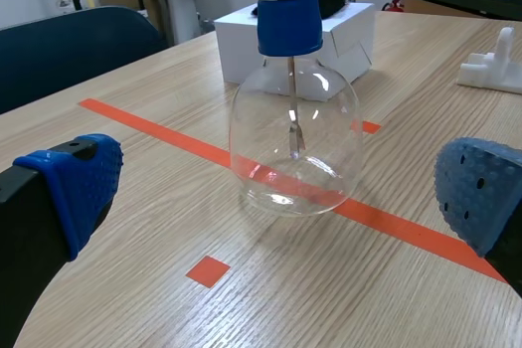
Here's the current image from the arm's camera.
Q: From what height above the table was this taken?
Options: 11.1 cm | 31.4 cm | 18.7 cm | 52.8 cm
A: 18.7 cm
